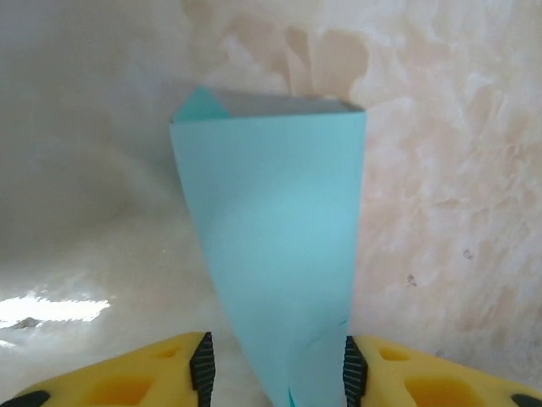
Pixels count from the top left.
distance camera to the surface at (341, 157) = 157mm.
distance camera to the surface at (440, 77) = 179mm.
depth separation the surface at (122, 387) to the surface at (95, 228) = 42mm.
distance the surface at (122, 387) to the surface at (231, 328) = 83mm.
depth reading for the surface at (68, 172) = 106mm.
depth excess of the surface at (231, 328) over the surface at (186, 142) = 31mm.
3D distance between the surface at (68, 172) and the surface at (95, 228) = 18mm.
